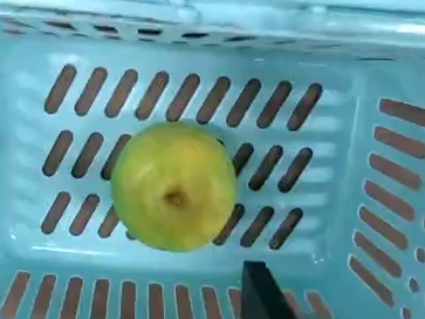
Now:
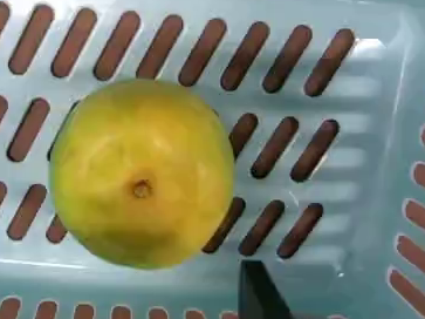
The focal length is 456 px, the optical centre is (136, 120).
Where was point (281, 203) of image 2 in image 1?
[271, 208]
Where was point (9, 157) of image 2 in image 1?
[73, 175]
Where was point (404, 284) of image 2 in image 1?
[359, 266]
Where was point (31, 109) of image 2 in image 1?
[89, 140]
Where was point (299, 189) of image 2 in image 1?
[284, 197]
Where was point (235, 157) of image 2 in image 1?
[237, 175]
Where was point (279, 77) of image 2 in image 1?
[268, 118]
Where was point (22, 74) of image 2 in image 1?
[84, 115]
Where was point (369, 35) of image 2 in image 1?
[332, 88]
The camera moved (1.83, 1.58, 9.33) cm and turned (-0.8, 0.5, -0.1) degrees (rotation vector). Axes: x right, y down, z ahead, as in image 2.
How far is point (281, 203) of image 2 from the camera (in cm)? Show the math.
Match in image 1: (271, 208)
Lens distortion: small
With the camera's turn undone = (271, 208) rotated by (0.8, -0.5, 0.1) degrees = (266, 201)
Shift in x = 266 - 281 = -15 px
Pixels from centre = 266 - 136 = 130 px
Depth = (focal length · move right - pixels from centre · move ahead) / shift = (456 · 1.83 - 130 · 9.33) / (-15) = (834.48 - 1212.9) / (-15) = -378.42 / (-15) = 25.2 cm
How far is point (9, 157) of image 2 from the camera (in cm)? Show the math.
Match in image 1: (73, 175)
Lens distortion: small
With the camera's turn undone = (73, 175) rotated by (0.8, -0.5, 0.1) degrees = (69, 169)
Shift in x = 69 - 9 = 60 px
Pixels from centre = 69 - 136 = -67 px
Depth = (focal length · move right - pixels from centre · move ahead) / shift = (456 · 1.83 - (-67) · 9.33) / 60 = (834.48 - (-625.11)) / 60 = 1459.59 / 60 = 24.3 cm
